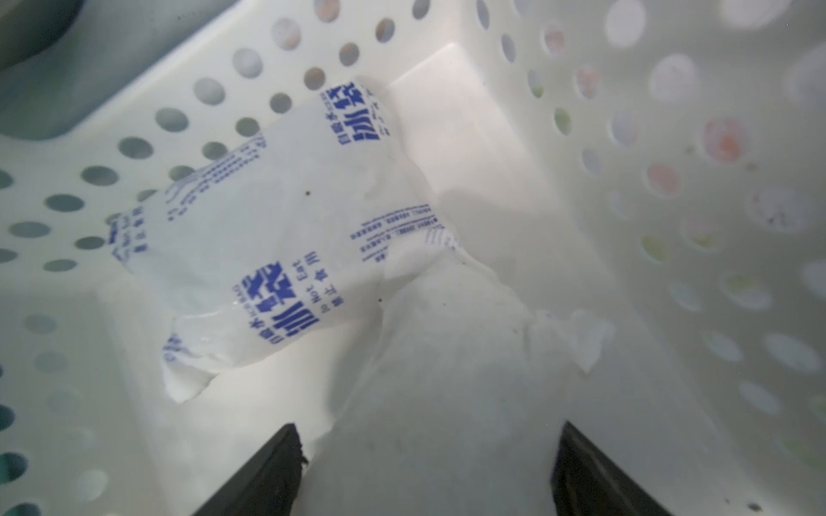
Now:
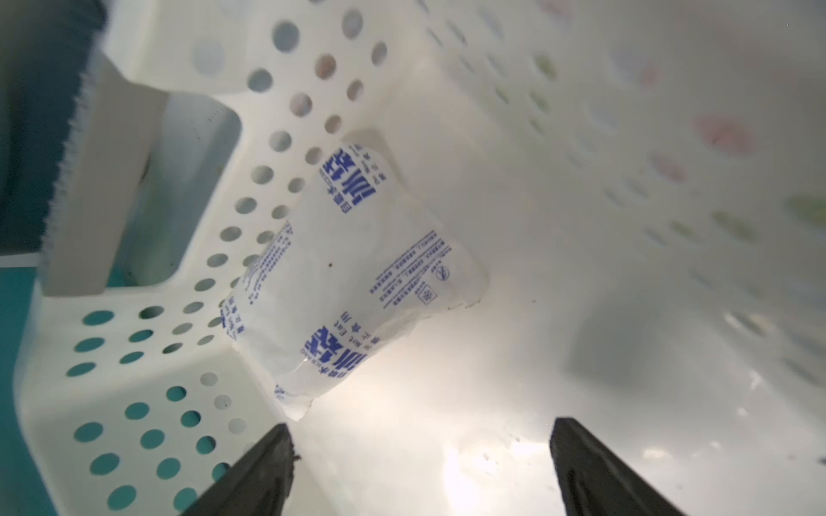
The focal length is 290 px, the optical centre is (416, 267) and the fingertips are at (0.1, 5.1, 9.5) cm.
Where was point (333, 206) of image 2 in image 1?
[328, 133]
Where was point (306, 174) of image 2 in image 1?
[299, 95]
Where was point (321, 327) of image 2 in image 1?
[274, 263]
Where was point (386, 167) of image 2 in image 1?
[392, 124]
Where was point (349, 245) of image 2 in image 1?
[338, 180]
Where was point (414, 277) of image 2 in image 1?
[403, 239]
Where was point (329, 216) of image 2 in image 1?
[320, 142]
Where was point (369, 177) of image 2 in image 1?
[375, 124]
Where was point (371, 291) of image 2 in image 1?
[353, 236]
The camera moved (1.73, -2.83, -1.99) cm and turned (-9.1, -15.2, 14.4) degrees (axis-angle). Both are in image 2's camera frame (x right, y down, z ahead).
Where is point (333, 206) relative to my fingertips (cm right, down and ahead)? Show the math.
In image 1: (328, 133)
Lens distortion: small
With the camera's turn undone = (328, 133) rotated by (9.1, 15.2, -14.4) degrees = (366, 101)
Disparity in y = 101 - 206 = -105 px
Pixels from centre = 101 - 267 = -166 px
Depth = (focal length * move down - pixels from centre * move ahead) / disparity = (290 * (-2.83) - (-166) * (-1.99)) / (-105) = (-820.7 - 330.34) / (-105) = -1151.04 / (-105) = 11.0 cm
Right of the camera ~ -3.2 cm
Down from the camera ~ -2.1 cm
Offset = (right, down, depth) - fingertips = (-3.2, -2.1, 11.0) - (0.1, 5.1, 9.5) = (-3.3, -7.2, 1.5) cm
Between the fingers? no
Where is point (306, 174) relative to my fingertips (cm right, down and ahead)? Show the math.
In image 1: (299, 95)
Lens distortion: small
With the camera's turn undone = (299, 95) rotated by (9.1, 15.2, -14.4) degrees = (330, 73)
Disparity in y = 73 - 174 = -101 px
Pixels from centre = 73 - 267 = -194 px
Depth = (focal length * move down - pixels from centre * move ahead) / disparity = (290 * (-2.83) - (-194) * (-1.99)) / (-101) = (-820.7 - 386.06) / (-101) = -1206.76 / (-101) = 11.9 cm
Right of the camera ~ -4.6 cm
Down from the camera ~ -3.6 cm
Offset = (right, down, depth) - fingertips = (-4.6, -3.6, 11.9) - (0.1, 5.1, 9.5) = (-4.7, -8.7, 2.4) cm
Between the fingers? no
